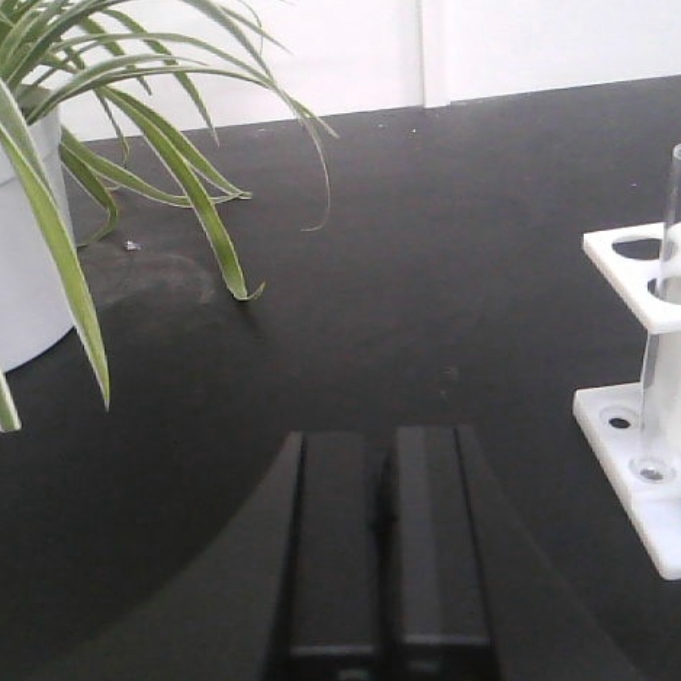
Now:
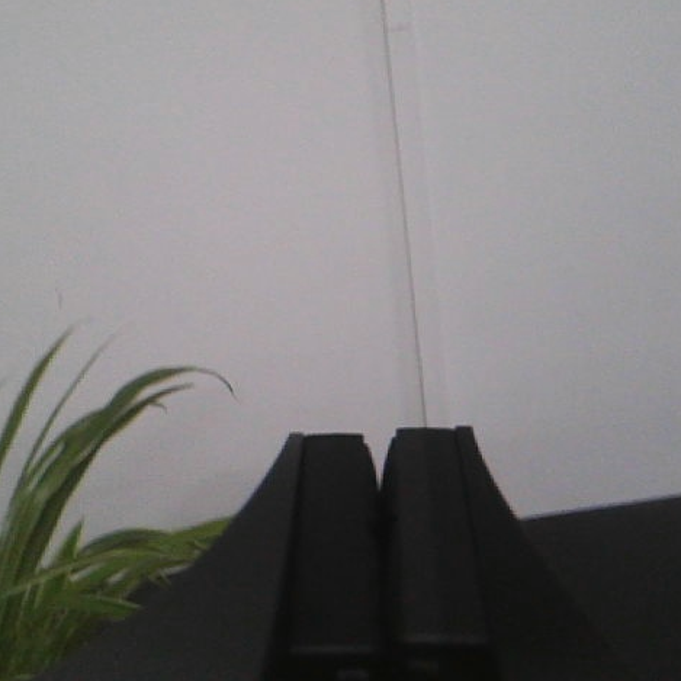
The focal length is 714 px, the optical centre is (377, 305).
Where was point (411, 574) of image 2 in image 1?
on the gripper
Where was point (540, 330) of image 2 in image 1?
out of view
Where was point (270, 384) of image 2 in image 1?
out of view
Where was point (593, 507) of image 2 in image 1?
[589, 85]
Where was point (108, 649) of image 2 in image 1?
on the gripper
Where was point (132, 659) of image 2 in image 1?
on the gripper
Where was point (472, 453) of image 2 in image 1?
on the gripper
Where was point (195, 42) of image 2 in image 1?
out of view
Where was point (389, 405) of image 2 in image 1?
out of view
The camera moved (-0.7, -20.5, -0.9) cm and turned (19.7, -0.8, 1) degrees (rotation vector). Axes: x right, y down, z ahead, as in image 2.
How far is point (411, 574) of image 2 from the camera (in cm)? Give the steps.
In image 1: it moves with the camera, so can't triangulate
Depth ≈ 8.2 cm
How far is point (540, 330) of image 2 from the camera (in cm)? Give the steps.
In image 1: out of view, so can't triangulate
Depth ≈ 80.5 cm
